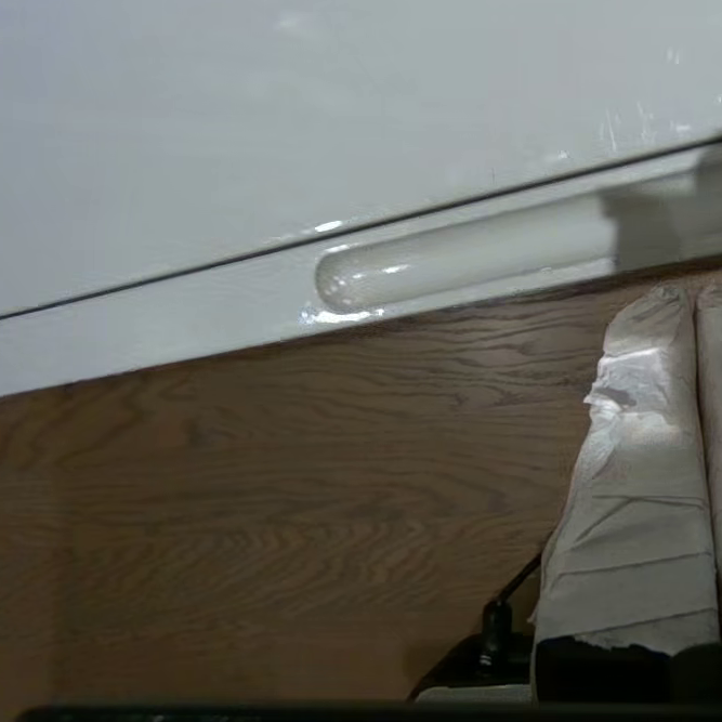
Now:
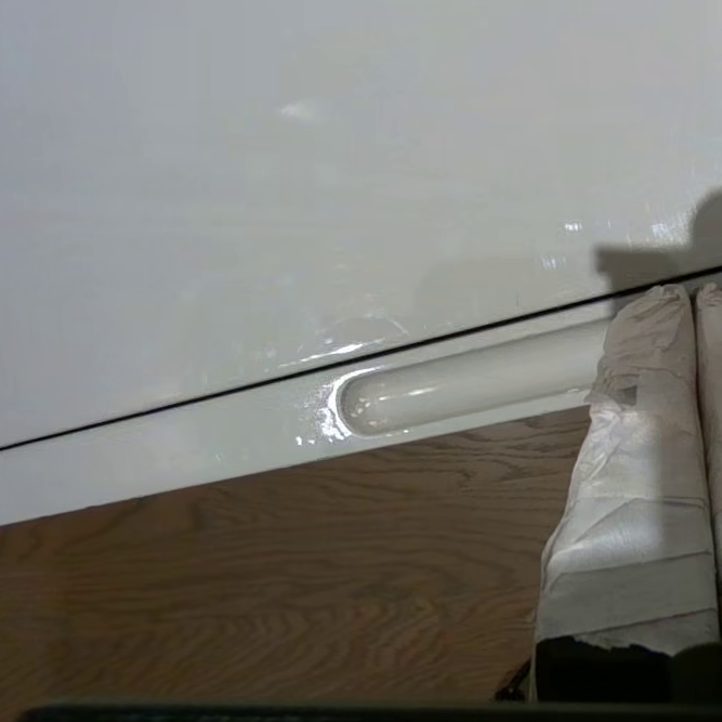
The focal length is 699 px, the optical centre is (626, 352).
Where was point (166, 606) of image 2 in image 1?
[164, 519]
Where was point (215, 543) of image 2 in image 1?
[212, 460]
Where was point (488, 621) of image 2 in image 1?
[478, 543]
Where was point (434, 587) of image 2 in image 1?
[426, 508]
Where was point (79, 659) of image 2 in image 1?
[81, 567]
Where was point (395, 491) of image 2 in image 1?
[389, 414]
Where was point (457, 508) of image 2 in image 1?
[450, 431]
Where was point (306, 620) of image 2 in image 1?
[301, 537]
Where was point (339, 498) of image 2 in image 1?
[334, 418]
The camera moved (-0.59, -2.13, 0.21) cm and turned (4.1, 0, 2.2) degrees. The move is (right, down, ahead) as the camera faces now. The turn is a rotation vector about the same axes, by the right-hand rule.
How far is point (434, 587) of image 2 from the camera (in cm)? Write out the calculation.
Match in image 1: (426, 508)
Lens distortion: small
Corrected for the turn = (426, 508) rotated by (-4.1, 0, -2.2) degrees = (429, 569)
Parallax in y = 569 - 587 = -18 px
Pixels from centre = 569 - 352 = 217 px
Depth = (focal length * move down - pixels from centre * move ahead) / parallax = (699 * (-2.13) - 217 * 0.21) / (-18) = (-1488.87 - 45.57) / (-18) = -1534.44 / (-18) = 85.2 cm
